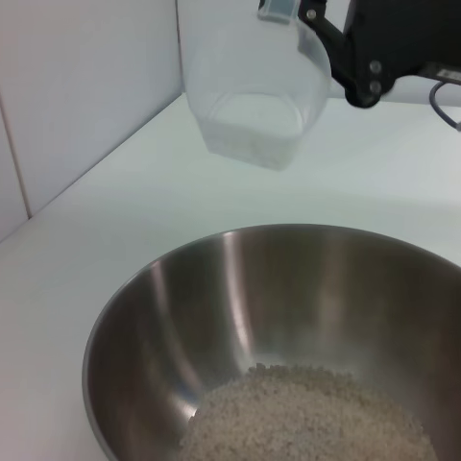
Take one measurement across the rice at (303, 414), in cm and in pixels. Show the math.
Real size ≈ 12.9 cm
Endpoints: (197, 414), (408, 414)
Apparent size = 408 - 197 = 211 px
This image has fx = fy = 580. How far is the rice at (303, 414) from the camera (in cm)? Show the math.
Distance from the camera = focal length · real size / apparent size = 580 · 12.9 / 211 = 35.5 cm
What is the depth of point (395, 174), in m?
0.630
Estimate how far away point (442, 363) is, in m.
0.354
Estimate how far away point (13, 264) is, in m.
0.537
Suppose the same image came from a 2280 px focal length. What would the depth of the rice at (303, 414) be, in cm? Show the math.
Distance from the camera = focal length · real size / apparent size = 2280 · 12.9 / 211 = 139.4 cm
